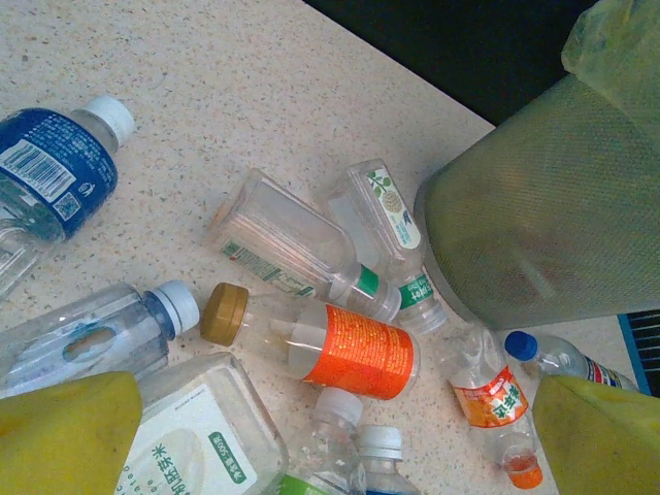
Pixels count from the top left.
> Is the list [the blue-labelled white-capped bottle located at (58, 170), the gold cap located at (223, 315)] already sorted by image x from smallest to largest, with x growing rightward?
yes
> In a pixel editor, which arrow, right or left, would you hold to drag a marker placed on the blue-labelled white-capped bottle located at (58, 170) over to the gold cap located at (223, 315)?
right
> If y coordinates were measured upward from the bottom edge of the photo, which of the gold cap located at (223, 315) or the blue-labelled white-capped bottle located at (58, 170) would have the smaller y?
the gold cap
